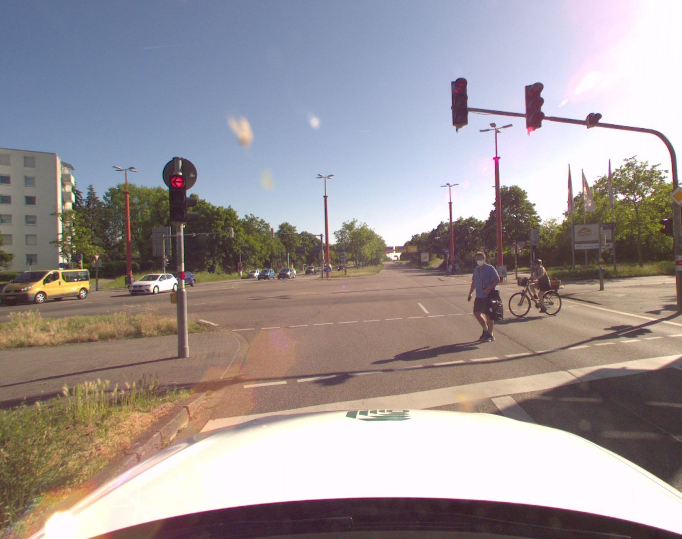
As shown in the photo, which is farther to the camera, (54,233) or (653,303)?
(54,233)

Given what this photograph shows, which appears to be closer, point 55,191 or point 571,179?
point 571,179

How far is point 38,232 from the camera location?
5970cm

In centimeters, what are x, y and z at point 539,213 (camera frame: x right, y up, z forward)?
(3362, 943, 6259)

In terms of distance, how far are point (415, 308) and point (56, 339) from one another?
9.96 metres

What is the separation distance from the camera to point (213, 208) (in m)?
67.6

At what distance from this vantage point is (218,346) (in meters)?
8.06

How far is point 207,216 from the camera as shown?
66.7 metres

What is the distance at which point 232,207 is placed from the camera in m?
68.2

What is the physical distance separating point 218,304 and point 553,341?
13611mm

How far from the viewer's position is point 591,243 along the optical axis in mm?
32256

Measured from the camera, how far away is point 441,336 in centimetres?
817

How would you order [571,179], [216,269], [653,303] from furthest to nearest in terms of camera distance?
[216,269] > [571,179] > [653,303]

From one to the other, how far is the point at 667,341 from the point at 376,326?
6075 millimetres

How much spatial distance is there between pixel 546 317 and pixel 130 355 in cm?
1014

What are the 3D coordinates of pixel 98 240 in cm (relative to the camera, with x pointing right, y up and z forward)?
(-4909, 597, 8348)

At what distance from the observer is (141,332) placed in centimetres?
996

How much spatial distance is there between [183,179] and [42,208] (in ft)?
220

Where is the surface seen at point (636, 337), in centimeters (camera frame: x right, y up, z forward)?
(594, -136, 732)

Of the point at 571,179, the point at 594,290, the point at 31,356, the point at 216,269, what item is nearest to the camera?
the point at 31,356

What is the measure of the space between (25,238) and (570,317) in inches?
2787

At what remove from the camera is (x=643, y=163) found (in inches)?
1321

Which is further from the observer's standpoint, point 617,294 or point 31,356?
point 617,294
